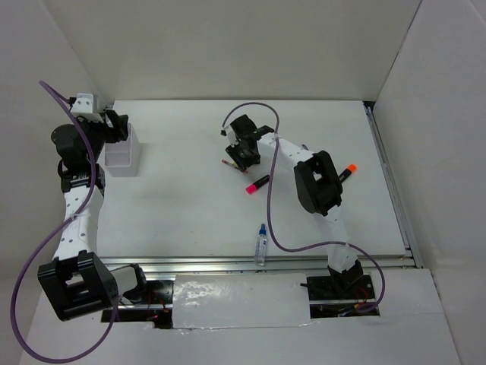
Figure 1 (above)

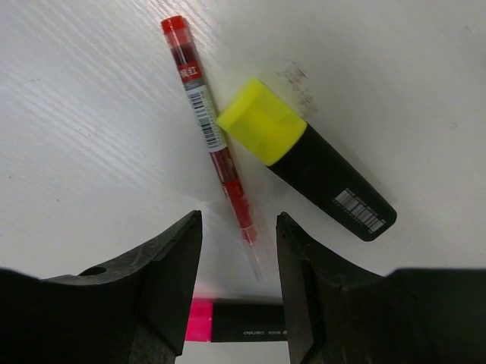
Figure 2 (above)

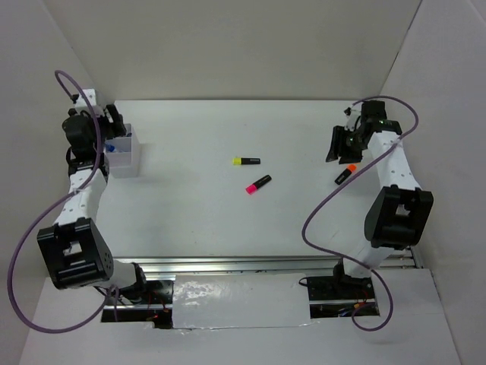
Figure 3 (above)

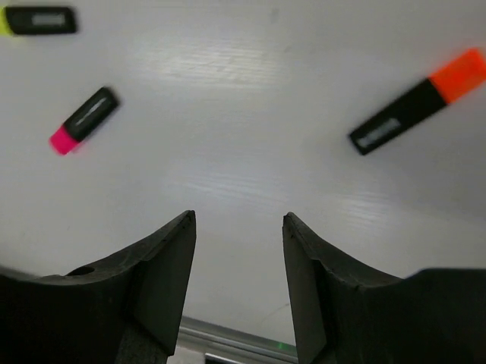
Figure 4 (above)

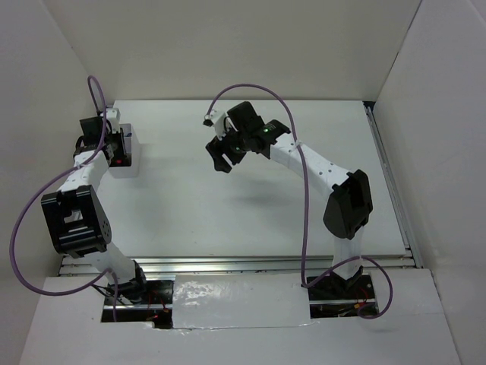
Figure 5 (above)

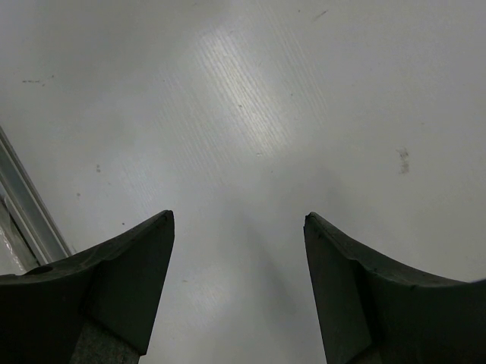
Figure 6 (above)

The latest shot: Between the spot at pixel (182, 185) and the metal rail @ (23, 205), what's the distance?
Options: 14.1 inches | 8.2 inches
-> 8.2 inches
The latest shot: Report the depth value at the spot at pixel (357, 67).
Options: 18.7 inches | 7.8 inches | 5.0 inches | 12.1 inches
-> 12.1 inches
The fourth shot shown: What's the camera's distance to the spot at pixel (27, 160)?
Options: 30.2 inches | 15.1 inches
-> 15.1 inches
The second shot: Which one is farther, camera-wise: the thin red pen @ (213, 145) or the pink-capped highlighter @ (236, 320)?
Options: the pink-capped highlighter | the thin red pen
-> the pink-capped highlighter
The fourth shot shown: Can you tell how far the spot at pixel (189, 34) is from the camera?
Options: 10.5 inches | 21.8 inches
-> 10.5 inches
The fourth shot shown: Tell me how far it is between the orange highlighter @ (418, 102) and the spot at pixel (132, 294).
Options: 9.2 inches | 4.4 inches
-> 9.2 inches
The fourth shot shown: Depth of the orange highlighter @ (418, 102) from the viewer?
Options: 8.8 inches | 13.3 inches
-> 8.8 inches
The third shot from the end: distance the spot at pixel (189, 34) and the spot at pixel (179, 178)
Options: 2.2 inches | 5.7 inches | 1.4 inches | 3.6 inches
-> 5.7 inches
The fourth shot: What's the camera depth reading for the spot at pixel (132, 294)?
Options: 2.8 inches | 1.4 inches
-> 2.8 inches
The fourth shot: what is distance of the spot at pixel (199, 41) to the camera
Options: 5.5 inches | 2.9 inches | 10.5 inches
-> 10.5 inches
